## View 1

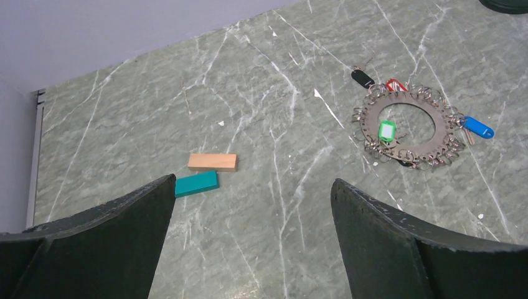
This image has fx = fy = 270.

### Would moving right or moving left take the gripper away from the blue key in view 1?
Left.

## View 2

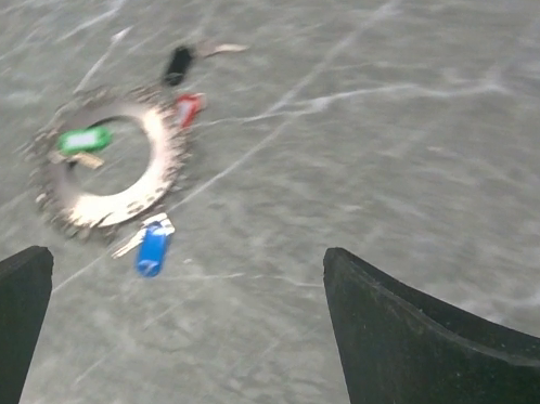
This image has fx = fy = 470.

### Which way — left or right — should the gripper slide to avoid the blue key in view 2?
Right.

